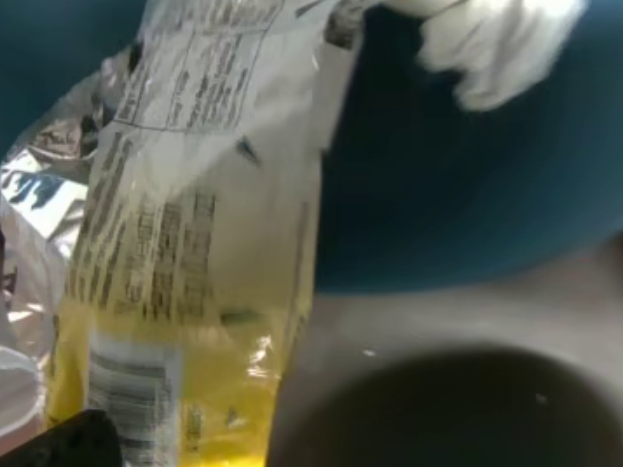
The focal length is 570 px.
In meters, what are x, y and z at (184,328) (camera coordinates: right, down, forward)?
(-0.019, 0.015, 0.090)

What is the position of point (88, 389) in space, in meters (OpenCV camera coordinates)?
(-0.035, 0.025, 0.093)

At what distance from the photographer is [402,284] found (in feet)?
0.357

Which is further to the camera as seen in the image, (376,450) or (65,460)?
(376,450)

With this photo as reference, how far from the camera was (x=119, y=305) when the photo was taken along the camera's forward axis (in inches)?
3.58

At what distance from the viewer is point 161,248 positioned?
3.57 inches

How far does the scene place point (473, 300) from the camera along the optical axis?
0.147 meters

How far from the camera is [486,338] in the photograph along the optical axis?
0.147 metres

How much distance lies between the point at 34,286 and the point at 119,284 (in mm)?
24

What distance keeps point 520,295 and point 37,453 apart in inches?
4.46

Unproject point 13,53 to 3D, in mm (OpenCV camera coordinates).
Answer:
(-64, -39, 130)

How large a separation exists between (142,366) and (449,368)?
0.087m

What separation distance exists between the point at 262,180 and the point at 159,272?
2.1 cm

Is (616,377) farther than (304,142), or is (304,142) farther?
(616,377)

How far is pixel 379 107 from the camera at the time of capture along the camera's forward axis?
0.141 metres

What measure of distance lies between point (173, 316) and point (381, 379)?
7.8cm

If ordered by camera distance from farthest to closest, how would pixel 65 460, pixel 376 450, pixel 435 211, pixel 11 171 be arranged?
pixel 376 450
pixel 435 211
pixel 11 171
pixel 65 460

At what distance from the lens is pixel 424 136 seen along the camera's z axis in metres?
0.140

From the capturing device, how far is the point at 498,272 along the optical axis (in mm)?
105

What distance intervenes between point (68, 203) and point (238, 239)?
31 mm

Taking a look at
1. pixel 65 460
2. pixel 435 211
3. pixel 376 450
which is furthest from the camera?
pixel 376 450

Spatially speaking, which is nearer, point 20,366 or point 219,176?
point 219,176

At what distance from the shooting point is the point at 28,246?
0.342 ft
